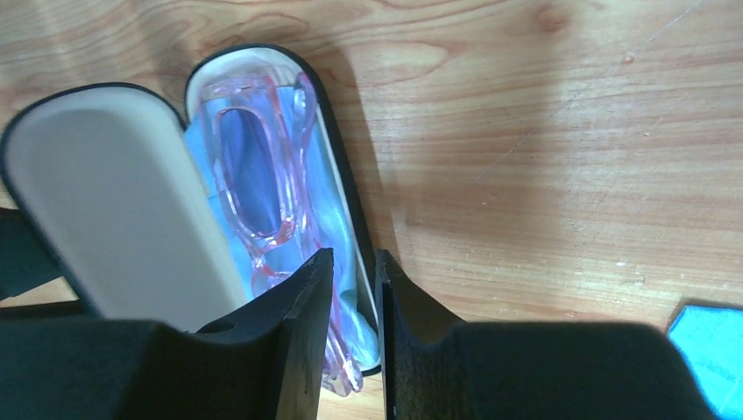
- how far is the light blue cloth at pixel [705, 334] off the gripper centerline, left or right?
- 128 mm right
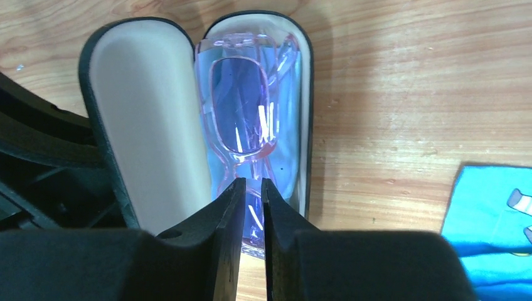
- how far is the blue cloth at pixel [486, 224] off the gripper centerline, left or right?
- 134 mm right
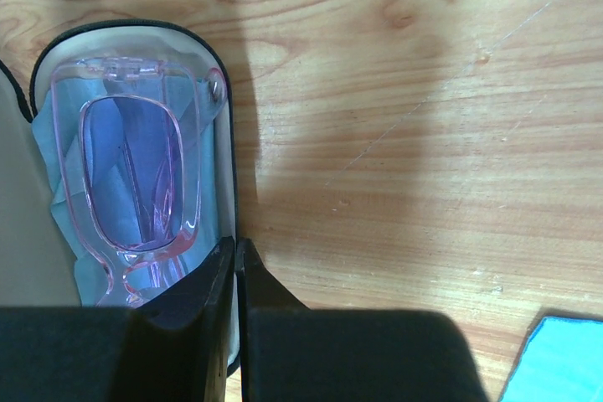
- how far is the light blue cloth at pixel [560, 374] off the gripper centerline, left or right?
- 118 mm right
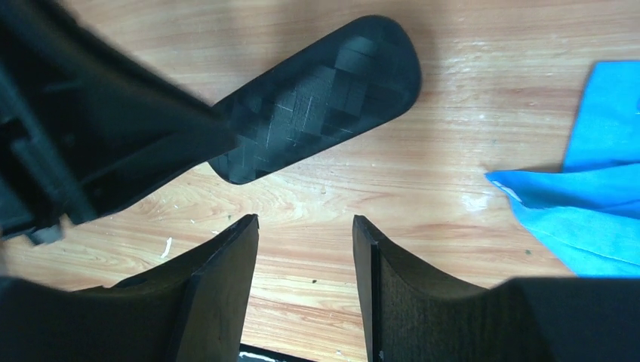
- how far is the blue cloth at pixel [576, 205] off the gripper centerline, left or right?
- 160 mm right
